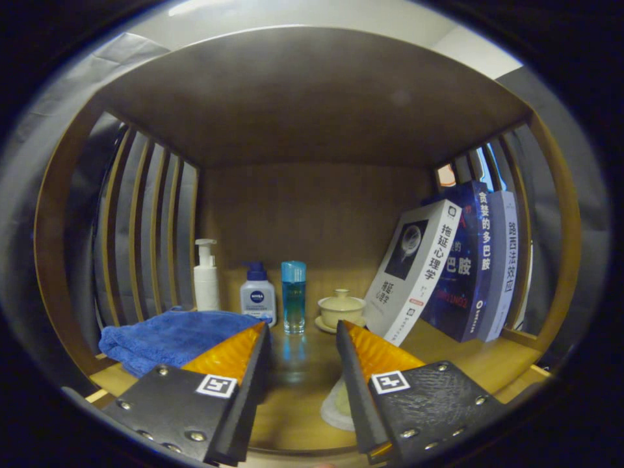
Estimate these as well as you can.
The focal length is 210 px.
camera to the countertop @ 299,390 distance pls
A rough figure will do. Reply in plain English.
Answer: That's 7 inches.
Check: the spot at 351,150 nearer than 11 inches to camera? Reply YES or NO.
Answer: NO
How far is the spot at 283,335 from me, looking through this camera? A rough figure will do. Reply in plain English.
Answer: 13 inches, roughly.
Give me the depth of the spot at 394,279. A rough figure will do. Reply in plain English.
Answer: Looks like 13 inches.
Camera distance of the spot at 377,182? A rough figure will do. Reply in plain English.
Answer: Its depth is about 17 inches.
